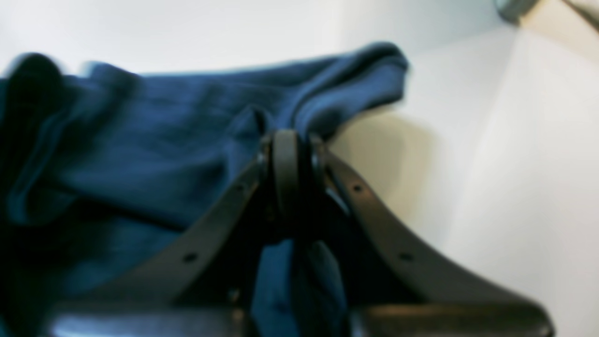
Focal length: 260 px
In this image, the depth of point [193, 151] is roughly 15.3 cm.
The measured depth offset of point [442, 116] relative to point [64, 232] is 7.5 cm.
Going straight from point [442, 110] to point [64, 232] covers 27.0 cm.
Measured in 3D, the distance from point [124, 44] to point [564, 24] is 42.2 cm.
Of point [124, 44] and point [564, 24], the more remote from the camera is point [564, 24].
